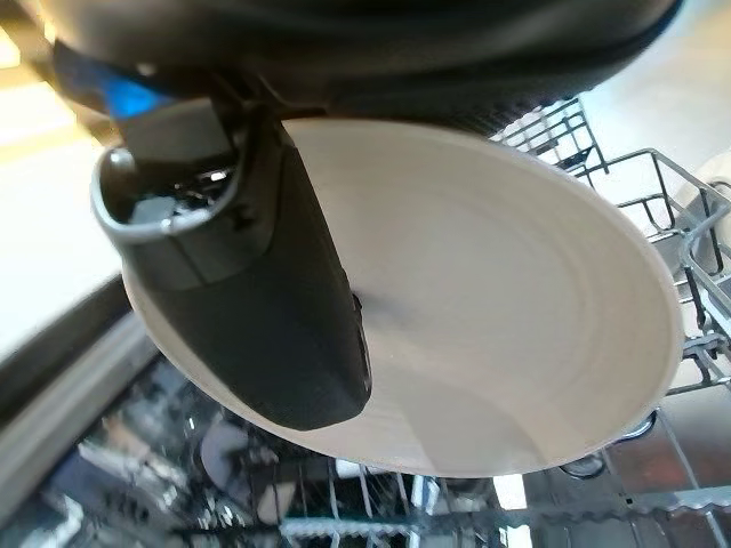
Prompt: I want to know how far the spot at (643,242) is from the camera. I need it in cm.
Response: 8.6

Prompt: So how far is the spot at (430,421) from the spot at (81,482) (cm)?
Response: 16.1

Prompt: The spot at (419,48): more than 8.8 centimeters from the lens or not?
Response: no

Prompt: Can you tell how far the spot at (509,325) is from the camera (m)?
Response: 0.135

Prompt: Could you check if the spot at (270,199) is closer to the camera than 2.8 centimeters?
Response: no

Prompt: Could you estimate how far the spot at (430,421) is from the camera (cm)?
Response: 18.2

